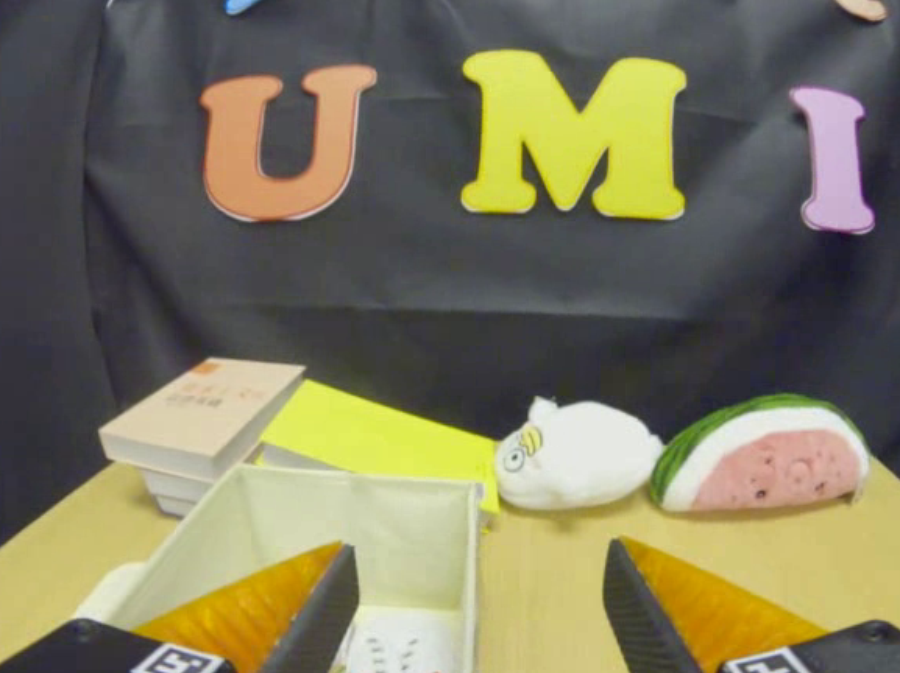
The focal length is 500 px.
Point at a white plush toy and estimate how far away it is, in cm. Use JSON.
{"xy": [574, 454], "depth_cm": 51.4}
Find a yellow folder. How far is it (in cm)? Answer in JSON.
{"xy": [376, 436], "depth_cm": 53.7}
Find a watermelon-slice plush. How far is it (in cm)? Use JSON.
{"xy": [765, 454], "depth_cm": 48.7}
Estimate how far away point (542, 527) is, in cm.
50.0
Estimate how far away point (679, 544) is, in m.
0.464
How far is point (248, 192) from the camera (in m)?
0.724
